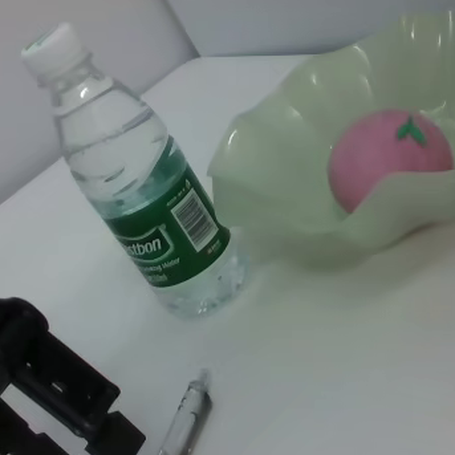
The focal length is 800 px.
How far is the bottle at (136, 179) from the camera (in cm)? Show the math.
Physical size: about 17.8 cm
Opposite edges: (44, 34), (218, 307)
Apparent size = sqrt((218 - 44)^2 + (307 - 34)^2) = 324 px
Distance = focal length * physical size / apparent size = 800 * 17.8 / 324 = 44.0 cm
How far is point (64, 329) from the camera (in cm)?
55.3
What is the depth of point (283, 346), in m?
0.420
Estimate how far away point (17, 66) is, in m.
0.835
